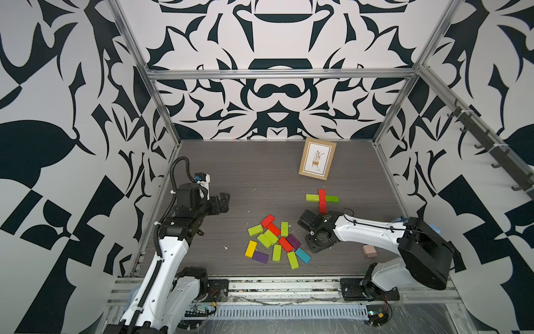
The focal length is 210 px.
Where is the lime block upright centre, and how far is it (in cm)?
(284, 224), 90.3 cm
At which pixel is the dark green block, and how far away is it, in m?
(331, 198), 0.981 m
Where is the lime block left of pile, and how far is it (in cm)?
(257, 229), 89.1 cm
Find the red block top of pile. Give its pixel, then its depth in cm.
(270, 218), 92.7 cm
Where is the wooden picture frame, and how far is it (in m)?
(316, 159), 1.039 m
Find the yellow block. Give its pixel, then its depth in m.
(252, 245), 0.852 m
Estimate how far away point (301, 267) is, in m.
0.809
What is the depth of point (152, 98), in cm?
101.3
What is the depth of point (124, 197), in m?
0.833
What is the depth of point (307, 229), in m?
0.706
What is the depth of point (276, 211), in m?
0.947
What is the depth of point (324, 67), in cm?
94.1
